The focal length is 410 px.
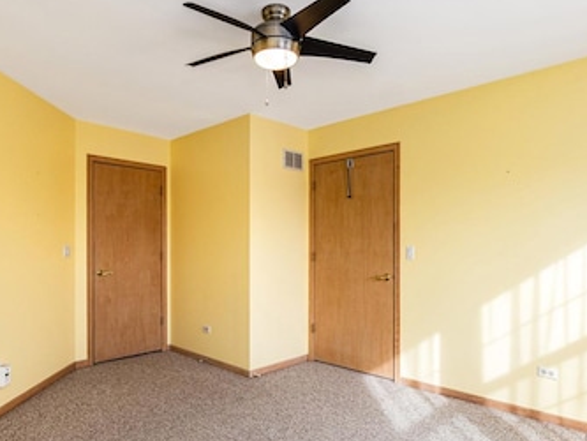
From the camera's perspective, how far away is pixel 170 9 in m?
2.17

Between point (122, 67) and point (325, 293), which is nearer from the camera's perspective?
point (122, 67)

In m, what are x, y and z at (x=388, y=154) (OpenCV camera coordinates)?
(0.86, -0.60, 3.84)

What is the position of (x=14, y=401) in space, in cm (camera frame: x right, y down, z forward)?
(-212, 137, 297)

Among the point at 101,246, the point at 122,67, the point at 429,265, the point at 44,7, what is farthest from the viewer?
the point at 101,246

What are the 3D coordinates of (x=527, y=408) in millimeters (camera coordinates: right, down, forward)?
(1680, 1362, 2959)

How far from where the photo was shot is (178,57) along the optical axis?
2.72 meters

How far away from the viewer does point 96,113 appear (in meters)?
3.88

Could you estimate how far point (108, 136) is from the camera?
13.9ft

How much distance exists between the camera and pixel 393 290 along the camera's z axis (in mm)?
3745

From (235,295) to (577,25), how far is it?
3.23 metres

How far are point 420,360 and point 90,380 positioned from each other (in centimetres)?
296

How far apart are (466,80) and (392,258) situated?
1.58 metres

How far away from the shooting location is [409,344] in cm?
362

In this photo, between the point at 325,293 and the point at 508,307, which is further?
the point at 325,293

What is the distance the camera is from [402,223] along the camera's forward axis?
146 inches

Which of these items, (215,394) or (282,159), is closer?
(215,394)

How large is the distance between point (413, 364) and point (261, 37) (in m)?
2.93

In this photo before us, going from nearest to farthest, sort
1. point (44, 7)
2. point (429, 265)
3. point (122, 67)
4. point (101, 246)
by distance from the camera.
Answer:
point (44, 7)
point (122, 67)
point (429, 265)
point (101, 246)

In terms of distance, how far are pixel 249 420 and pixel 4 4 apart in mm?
2899

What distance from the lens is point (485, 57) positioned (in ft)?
9.23

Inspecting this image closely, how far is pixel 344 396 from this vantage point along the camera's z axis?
3.37 meters

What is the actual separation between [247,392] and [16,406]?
69.3 inches
